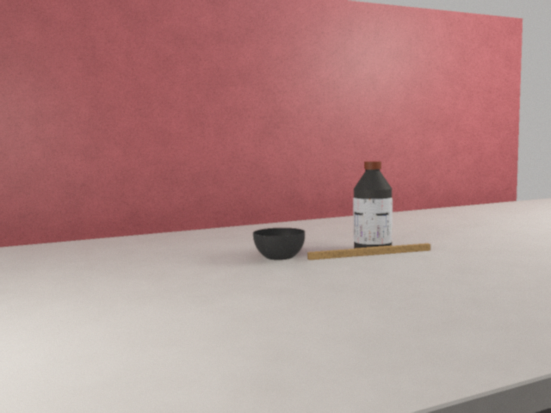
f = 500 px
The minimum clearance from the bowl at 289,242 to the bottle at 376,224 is 9.6 centimeters.
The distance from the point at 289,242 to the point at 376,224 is 16.1 centimeters.
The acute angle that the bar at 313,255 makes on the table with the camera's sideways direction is 13°.
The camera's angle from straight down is 83°.
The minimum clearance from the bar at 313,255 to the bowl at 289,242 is 1.2 centimeters.
